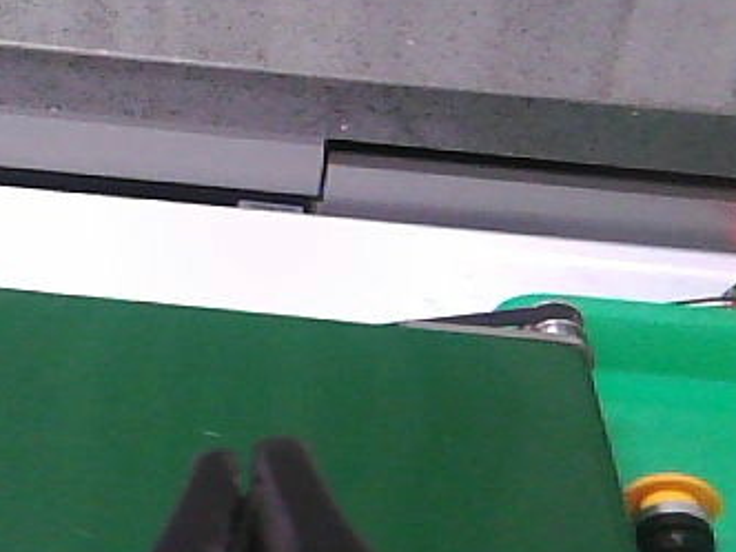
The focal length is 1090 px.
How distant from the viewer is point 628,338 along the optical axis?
0.549 metres

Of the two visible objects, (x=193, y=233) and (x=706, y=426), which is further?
(x=193, y=233)

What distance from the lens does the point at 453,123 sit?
58.8cm

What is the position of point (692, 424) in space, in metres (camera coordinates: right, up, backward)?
(0.149, -0.068, -0.536)

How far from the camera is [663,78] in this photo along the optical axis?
614 mm

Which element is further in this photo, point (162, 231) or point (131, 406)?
point (162, 231)

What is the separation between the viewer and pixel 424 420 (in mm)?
419

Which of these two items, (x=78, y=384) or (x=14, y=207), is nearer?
(x=78, y=384)

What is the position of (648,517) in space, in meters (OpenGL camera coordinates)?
(0.108, -0.094, -0.451)

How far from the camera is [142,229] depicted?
60.0 centimetres

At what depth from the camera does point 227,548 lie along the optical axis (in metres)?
0.090

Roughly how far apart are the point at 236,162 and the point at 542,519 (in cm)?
30.1

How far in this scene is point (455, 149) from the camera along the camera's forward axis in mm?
599

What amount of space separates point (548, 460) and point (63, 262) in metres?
0.284

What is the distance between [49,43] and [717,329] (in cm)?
36.5

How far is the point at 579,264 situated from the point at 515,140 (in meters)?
0.083

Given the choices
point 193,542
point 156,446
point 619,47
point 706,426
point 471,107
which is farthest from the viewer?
point 619,47

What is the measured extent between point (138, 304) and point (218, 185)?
7.59 inches

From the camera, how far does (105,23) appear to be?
1.928 feet

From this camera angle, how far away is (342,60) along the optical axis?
1.920 feet

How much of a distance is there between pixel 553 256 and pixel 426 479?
262 millimetres

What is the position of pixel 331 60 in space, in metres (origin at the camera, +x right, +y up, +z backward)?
(-0.019, 0.116, -0.584)

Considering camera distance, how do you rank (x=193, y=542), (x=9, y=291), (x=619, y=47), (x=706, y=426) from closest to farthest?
(x=193, y=542), (x=9, y=291), (x=706, y=426), (x=619, y=47)
